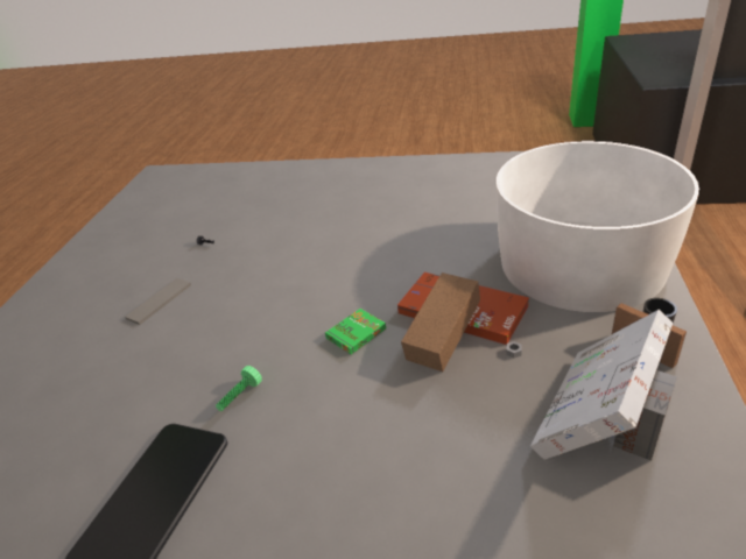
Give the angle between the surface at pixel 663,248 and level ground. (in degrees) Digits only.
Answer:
86
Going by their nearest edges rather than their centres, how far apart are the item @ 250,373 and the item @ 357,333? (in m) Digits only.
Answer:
0.094
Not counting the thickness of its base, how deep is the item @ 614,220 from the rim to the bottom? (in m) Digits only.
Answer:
0.118
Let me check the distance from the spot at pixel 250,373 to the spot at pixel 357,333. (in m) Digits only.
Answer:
0.131
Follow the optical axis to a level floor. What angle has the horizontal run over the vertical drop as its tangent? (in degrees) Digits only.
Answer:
54
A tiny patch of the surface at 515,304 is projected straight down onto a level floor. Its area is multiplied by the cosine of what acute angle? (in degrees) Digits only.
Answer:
1
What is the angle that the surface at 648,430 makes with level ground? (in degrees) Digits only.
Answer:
90
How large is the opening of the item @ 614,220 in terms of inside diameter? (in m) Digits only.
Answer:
0.219
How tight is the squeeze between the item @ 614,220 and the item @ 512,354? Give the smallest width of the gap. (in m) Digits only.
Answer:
0.086
